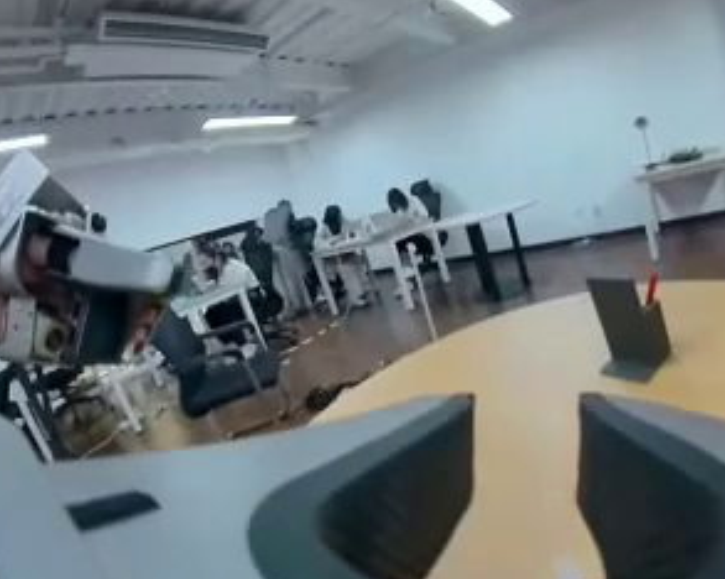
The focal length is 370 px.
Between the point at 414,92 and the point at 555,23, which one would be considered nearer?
the point at 555,23

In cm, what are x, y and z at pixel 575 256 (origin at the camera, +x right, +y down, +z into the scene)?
(212.0, -28.5, 336.4)

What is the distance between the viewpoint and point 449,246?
4.952 metres

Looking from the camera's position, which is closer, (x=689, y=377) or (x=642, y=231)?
(x=689, y=377)

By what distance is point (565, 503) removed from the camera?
33.5 cm

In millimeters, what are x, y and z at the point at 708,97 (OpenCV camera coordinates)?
(3105, -1749, 2113)

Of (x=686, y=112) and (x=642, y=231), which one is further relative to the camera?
(x=642, y=231)

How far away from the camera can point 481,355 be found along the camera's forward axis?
2.413 feet

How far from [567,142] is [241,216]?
15.845 ft

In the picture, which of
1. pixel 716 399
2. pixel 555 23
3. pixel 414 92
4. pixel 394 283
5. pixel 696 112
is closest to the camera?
pixel 716 399

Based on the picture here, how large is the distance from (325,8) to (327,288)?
3.008 meters

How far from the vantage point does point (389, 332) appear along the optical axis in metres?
3.495

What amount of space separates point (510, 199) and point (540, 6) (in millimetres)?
2254

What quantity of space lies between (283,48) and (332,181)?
2284 millimetres

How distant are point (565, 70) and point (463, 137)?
146.8cm

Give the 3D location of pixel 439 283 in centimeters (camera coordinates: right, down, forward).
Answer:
(87.9, -5.9, 440.2)

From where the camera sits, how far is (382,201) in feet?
17.559

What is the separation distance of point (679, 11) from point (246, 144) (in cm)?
609.0

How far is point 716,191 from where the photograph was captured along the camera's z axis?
2.395 meters

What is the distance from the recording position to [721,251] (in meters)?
1.927

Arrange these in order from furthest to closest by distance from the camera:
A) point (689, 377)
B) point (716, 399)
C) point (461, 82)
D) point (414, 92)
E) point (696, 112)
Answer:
1. point (414, 92)
2. point (461, 82)
3. point (696, 112)
4. point (689, 377)
5. point (716, 399)

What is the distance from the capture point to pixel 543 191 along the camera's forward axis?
370.1cm

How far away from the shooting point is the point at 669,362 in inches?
16.72
